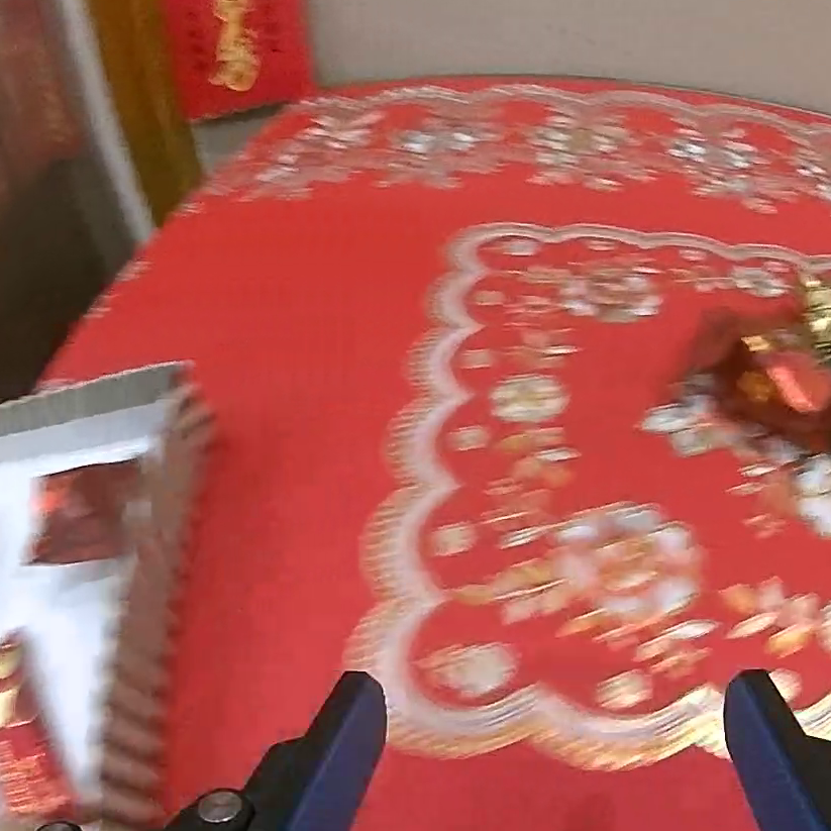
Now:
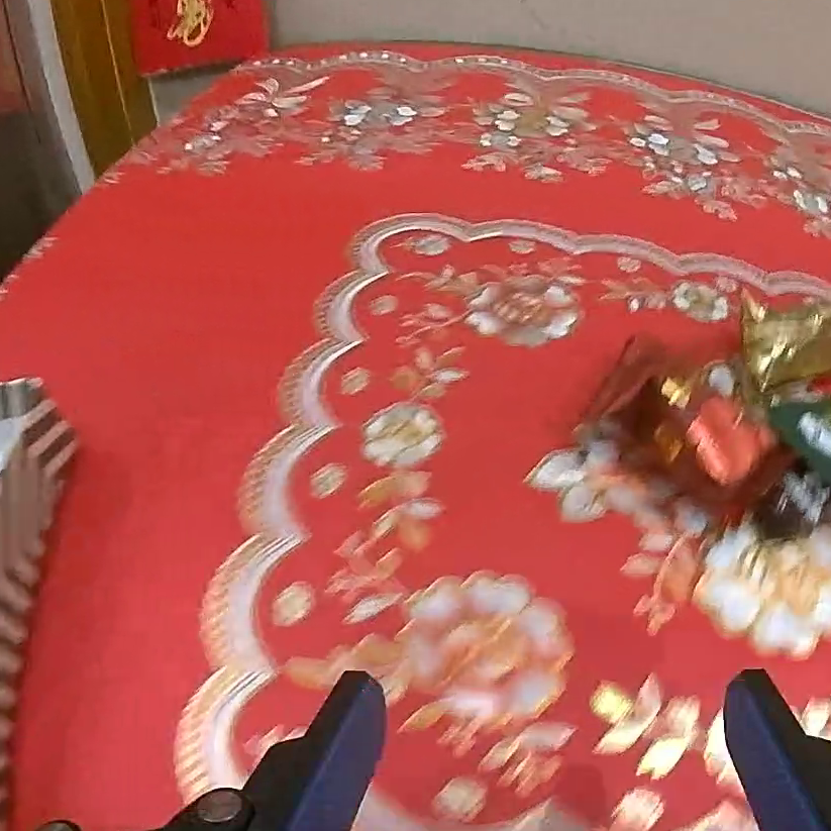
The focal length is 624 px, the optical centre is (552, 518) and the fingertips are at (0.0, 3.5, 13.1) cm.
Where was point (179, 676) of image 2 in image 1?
[345, 610]
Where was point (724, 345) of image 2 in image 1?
[785, 314]
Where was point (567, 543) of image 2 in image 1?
[685, 474]
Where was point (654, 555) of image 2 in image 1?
[757, 481]
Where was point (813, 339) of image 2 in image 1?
out of view
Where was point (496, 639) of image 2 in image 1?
[638, 554]
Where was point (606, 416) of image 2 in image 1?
[701, 372]
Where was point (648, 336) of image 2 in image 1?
[723, 308]
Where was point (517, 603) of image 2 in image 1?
[651, 524]
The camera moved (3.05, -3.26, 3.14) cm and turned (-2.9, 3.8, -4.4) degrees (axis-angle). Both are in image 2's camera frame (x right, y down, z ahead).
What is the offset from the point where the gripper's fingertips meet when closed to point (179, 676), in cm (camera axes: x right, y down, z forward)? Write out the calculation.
Same point in image 1: (345, 610)
Lens distortion: too large to triangulate
Depth ≈ 16.0 cm
Right of the camera ≈ -11.3 cm
Down from the camera ≈ 4.8 cm
Offset = (right, down, depth) − fingertips = (-11.3, 4.8, 16.0) − (0.0, 3.5, 13.1) = (-11.3, 1.3, 2.9) cm
Would the fingertips close on that exact spot? no
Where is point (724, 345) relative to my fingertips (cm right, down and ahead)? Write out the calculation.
Same point in image 1: (785, 314)
Lens distortion: too large to triangulate
Depth ≈ 26.1 cm
Right of the camera ≈ 7.6 cm
Down from the camera ≈ -7.6 cm
Offset = (right, down, depth) − fingertips = (7.6, -7.6, 26.1) − (0.0, 3.5, 13.1) = (7.6, -11.1, 13.0) cm
Would the fingertips close on that exact spot? no
